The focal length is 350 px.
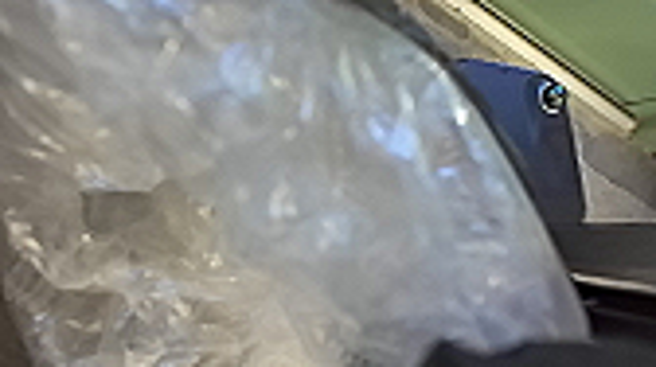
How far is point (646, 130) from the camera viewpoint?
110.5 cm

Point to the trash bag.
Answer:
(290, 185)

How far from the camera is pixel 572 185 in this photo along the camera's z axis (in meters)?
0.60

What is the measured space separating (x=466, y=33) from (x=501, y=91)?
420mm

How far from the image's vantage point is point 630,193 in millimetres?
1081

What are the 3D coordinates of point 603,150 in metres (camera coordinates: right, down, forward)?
(0.816, -0.099, 1.048)

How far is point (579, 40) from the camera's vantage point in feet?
3.42

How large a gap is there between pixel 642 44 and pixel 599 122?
30.3cm

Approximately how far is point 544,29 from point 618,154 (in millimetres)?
443

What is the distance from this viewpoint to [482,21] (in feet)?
3.10

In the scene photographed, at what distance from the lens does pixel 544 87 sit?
0.60 metres

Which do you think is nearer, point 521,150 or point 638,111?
point 521,150

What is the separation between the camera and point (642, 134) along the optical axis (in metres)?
1.11

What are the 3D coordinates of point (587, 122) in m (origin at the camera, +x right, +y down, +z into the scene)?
(0.757, -0.177, 1.031)

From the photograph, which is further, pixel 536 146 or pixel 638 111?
pixel 638 111

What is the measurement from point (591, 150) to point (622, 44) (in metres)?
0.36

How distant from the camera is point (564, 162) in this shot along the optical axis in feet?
1.97
